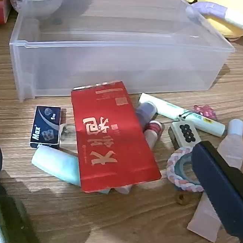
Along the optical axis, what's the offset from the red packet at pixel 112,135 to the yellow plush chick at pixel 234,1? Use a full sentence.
The distance from the camera to the yellow plush chick at pixel 234,1 exceeds that to the red packet at pixel 112,135 by 154 millimeters.
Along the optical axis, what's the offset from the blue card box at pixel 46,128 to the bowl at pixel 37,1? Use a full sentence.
The distance from the camera to the bowl at pixel 37,1 exceeds that to the blue card box at pixel 46,128 by 76 millimeters.
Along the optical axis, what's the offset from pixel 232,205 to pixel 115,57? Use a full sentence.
The distance from the camera to pixel 115,57 exceeds that to pixel 232,205 by 147 millimeters.
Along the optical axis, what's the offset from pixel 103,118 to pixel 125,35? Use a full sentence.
The distance from the camera to pixel 125,35 exceeds that to pixel 103,118 by 161 millimeters.
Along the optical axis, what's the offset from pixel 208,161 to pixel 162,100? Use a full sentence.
The distance from the camera to pixel 162,100 exceeds that to pixel 208,161 by 160 millimeters.
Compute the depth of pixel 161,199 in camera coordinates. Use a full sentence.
Measured from the camera, pixel 161,199 is 198 millimeters away.
